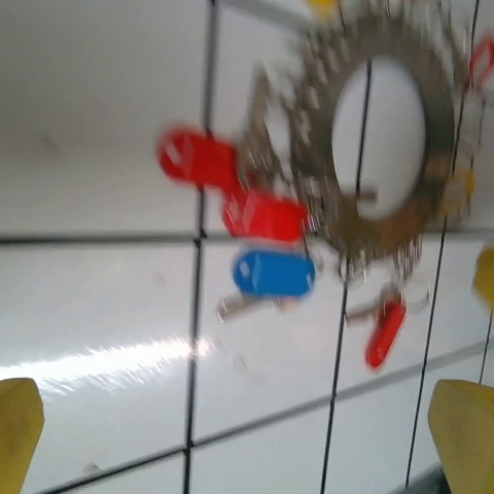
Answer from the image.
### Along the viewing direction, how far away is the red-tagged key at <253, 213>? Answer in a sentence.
The camera sees the red-tagged key at <253, 213> at a depth of 18.7cm.

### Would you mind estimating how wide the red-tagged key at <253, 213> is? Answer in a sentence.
The width of the red-tagged key at <253, 213> is 2.1cm.

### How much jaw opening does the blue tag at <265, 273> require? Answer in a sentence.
The width of the blue tag at <265, 273> is 2.2cm.

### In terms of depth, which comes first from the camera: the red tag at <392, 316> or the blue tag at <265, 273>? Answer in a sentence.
Of the red tag at <392, 316> and the blue tag at <265, 273>, the lower depth value goes to the blue tag.

